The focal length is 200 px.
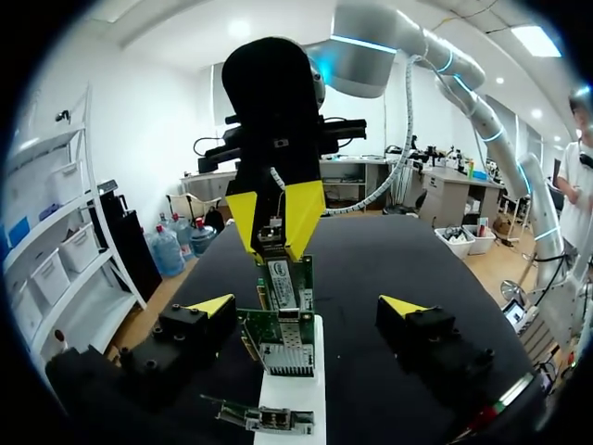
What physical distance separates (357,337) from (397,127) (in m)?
3.170

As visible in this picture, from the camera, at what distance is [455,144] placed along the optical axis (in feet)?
7.899

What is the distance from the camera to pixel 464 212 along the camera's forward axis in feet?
5.234

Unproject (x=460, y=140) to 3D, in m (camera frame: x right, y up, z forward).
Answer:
(2.609, 1.459, 2.283)

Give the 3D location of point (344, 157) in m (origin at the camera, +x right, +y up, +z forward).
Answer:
(0.532, 0.964, 2.551)

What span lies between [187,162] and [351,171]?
2514mm

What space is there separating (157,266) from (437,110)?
172.04 inches

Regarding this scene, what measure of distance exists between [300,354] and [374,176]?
2.829m

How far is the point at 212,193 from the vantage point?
3.077 metres

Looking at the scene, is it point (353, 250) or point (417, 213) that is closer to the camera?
point (353, 250)

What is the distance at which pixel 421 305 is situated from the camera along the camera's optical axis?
0.289 m

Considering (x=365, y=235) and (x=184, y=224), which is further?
(x=184, y=224)

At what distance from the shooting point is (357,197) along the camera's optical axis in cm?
292.5

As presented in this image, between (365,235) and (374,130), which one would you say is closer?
(365,235)

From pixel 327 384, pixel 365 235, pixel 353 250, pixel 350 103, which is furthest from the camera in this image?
pixel 350 103

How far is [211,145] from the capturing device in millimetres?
2762

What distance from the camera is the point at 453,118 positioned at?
2.251m

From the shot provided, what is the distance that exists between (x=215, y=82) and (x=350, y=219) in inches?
130.13

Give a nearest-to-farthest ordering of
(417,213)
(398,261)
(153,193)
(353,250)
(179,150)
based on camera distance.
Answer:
1. (398,261)
2. (353,250)
3. (417,213)
4. (153,193)
5. (179,150)

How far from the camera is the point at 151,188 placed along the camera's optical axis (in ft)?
5.798

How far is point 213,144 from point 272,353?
3350 mm

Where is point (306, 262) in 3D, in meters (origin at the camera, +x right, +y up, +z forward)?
(0.000, -0.039, 0.208)

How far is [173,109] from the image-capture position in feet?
6.336
